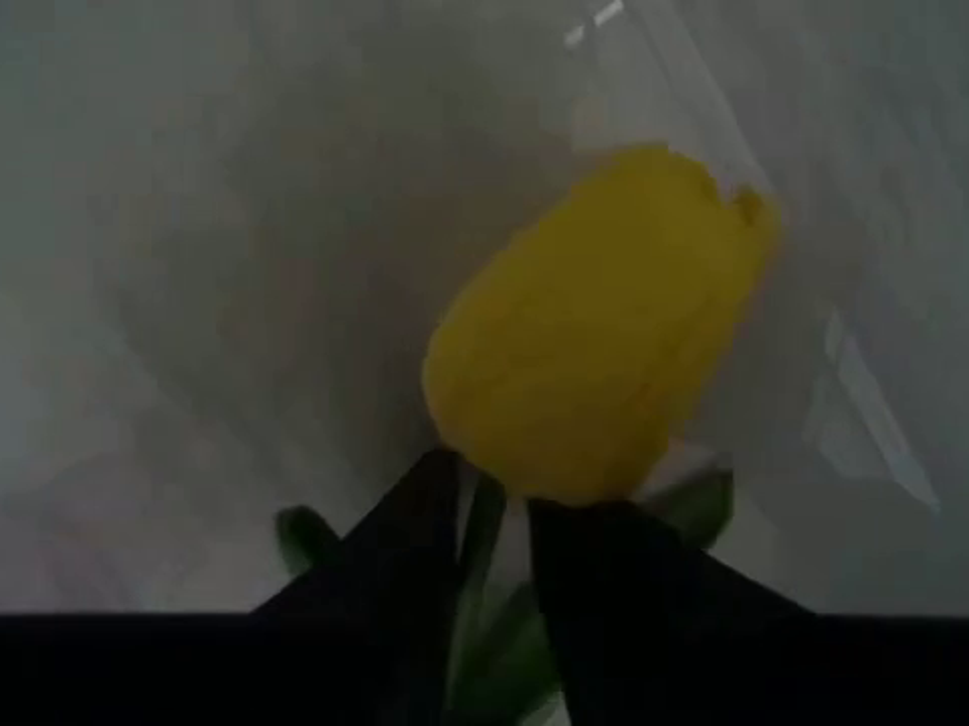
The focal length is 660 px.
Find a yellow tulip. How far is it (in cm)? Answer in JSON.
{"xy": [584, 333], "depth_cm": 8.5}
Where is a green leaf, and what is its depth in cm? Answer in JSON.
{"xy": [305, 535], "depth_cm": 12.1}
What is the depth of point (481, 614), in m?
0.12
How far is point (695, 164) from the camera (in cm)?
9.5
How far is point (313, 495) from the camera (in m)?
0.12
